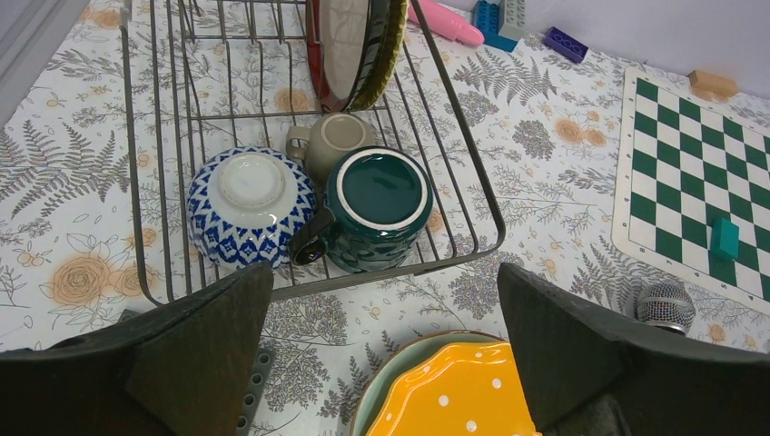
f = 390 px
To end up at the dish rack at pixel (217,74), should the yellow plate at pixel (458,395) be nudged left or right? left
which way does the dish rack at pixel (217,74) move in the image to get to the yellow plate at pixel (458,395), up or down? down
